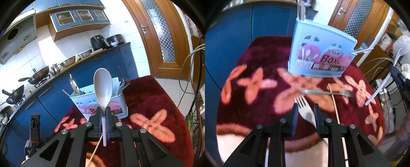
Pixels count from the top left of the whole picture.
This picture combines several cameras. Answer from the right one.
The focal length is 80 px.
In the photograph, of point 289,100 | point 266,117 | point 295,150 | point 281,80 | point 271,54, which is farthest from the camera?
point 271,54

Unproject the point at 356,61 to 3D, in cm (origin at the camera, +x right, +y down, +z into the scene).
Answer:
(101.1, -49.6, 135.4)

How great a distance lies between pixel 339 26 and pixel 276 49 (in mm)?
1392

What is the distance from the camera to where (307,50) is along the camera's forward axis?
160 millimetres

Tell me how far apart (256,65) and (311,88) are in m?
0.175

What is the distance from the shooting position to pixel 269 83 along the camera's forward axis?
0.170m

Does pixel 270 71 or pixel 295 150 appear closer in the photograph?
pixel 295 150

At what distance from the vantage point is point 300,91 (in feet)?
0.597

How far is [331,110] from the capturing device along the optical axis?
169 mm

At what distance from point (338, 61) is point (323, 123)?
0.582 ft

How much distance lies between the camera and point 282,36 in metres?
0.350

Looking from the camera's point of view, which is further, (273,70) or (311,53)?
(273,70)

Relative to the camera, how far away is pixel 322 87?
20.6cm

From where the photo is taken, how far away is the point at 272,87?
0.166m

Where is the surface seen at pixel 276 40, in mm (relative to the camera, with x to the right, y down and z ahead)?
(-151, -219, 314)

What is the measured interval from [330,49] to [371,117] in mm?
258

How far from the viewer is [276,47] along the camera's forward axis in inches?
10.87
